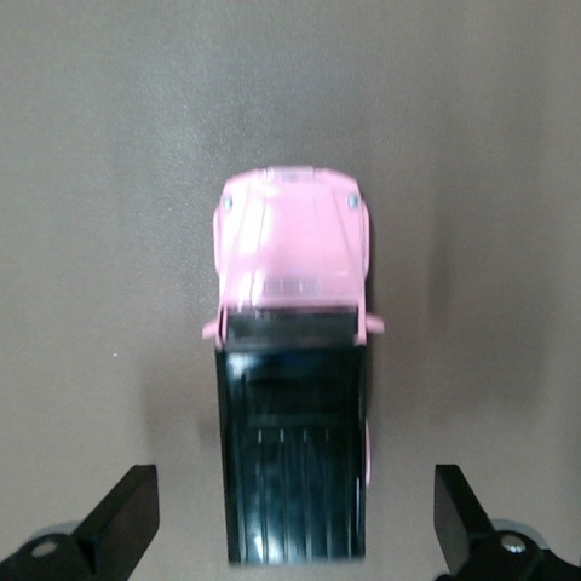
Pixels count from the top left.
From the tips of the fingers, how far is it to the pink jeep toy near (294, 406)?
0.033 m

